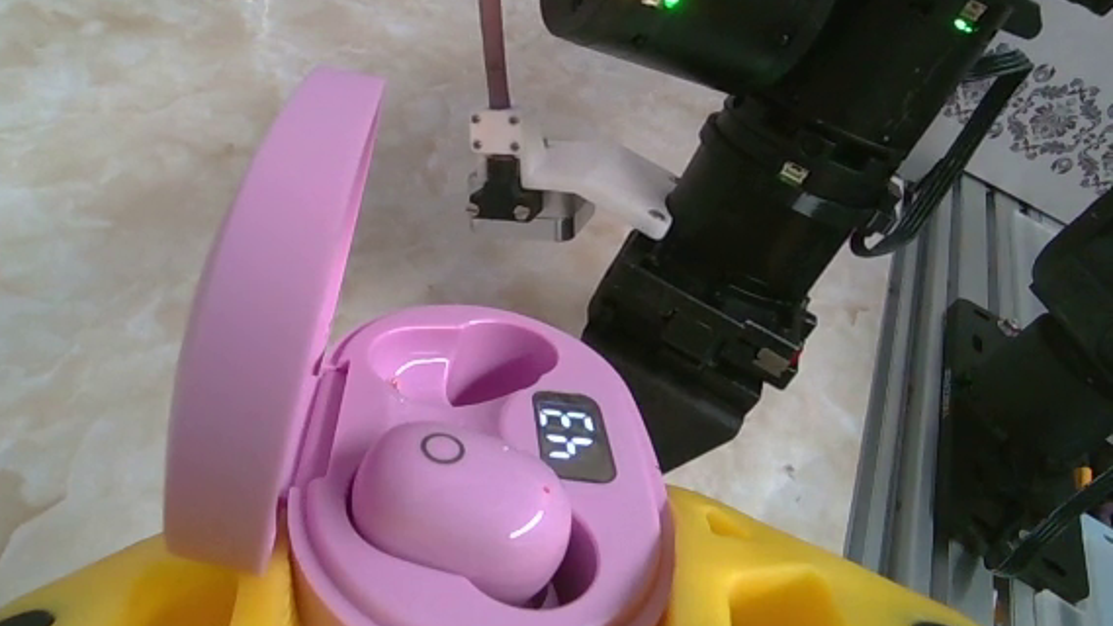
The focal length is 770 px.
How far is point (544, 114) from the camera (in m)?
0.531
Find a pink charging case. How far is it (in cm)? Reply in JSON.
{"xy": [276, 419], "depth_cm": 6.0}
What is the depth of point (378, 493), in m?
0.070
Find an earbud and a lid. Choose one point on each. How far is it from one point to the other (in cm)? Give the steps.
Earbud: pixel (454, 501), depth: about 6.9 cm
Lid: pixel (259, 327), depth: about 5.7 cm
Gap in the image plane: about 2.2 cm
Depth gap = 6.9 - 5.7 = 1.2 cm
Total distance = sqrt(gap in the image plane^2 + depth gap^2) = sqrt(2.2^2 + 1.2^2) = 2.5 cm
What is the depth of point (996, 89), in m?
0.252
